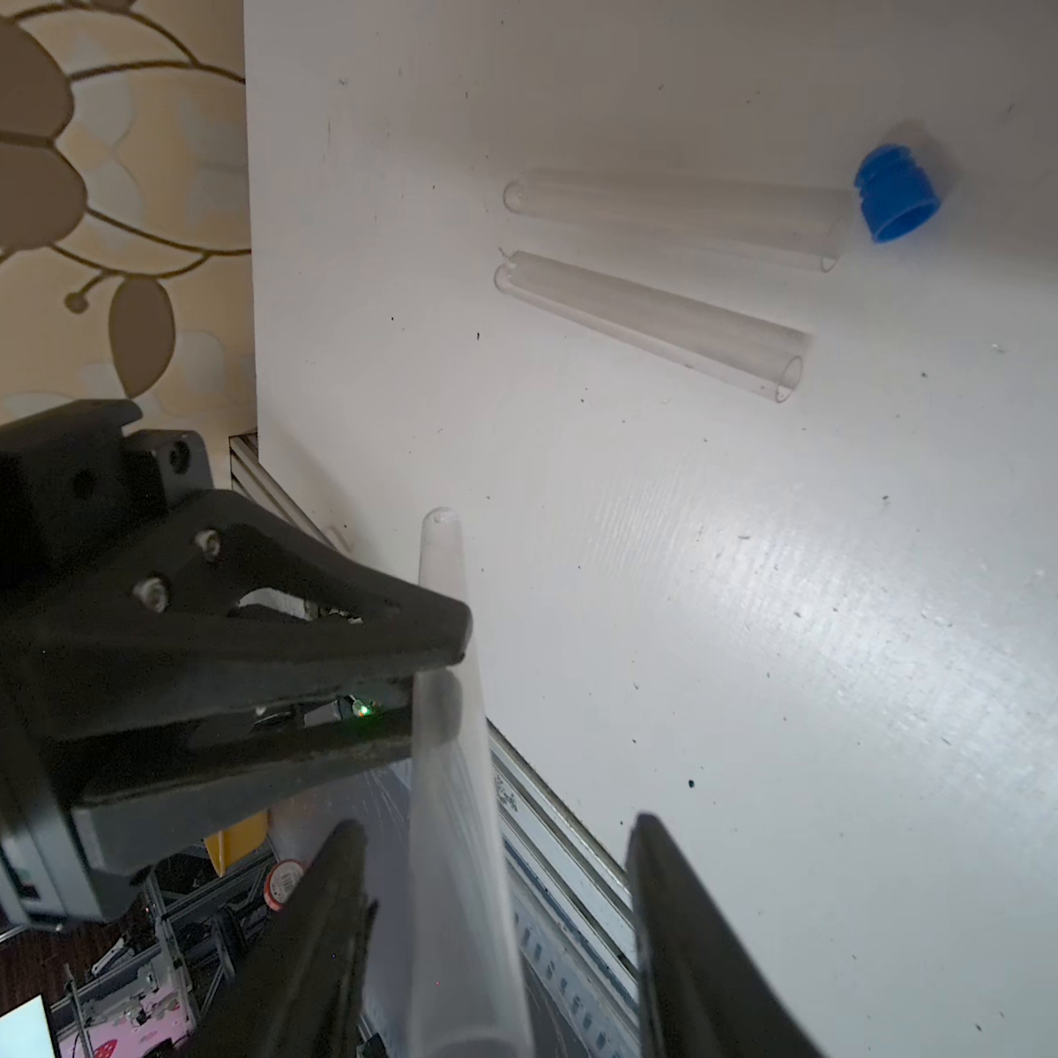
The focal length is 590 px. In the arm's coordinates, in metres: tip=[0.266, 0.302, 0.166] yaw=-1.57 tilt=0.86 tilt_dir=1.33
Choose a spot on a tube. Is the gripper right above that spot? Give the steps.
Tube: at (742, 350)
Spot straight below the gripper: (848, 588)
Offset right in the picture ~ -0.044 m
Offset up in the picture ~ 0.070 m
Picture right, in the arm's axes = (cos(yaw), sin(yaw)) = (cos(-1.57), sin(-1.57)) = (0.001, -1.000)
Picture up, in the arm's axes = (-sin(yaw), cos(yaw)) = (1.000, 0.001)
Move = offset right * picture right + offset up * picture up = -0.044 * (0.001, -1.000) + 0.070 * (1.000, 0.001) = (0.070, 0.044) m
Goal = tip + move = (0.266, 0.302) + (0.070, 0.044) = (0.336, 0.346) m
Length of the move = sqrt(0.070**2 + 0.044**2) = 0.083 m
Lined up (within 0.02 m)? 0.083 >= 0.02, so no
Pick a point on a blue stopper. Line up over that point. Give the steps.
Blue stopper: at (895, 189)
Spot straight below the gripper: (848, 588)
Offset right in the picture ~ -0.002 m
Offset up in the picture ~ 0.111 m
Picture right, in the arm's axes = (cos(yaw), sin(yaw)) = (cos(-1.57), sin(-1.57)) = (0.001, -1.000)
Picture up, in the arm's axes = (-sin(yaw), cos(yaw)) = (1.000, 0.001)
Move = offset right * picture right + offset up * picture up = -0.002 * (0.001, -1.000) + 0.111 * (1.000, 0.001) = (0.111, 0.002) m
Goal = tip + move = (0.266, 0.302) + (0.111, 0.002) = (0.377, 0.304) m
Length of the move = sqrt(0.111**2 + 0.002**2) = 0.111 m
Lined up already (within 0.02 m)? 0.111 >= 0.02, so no
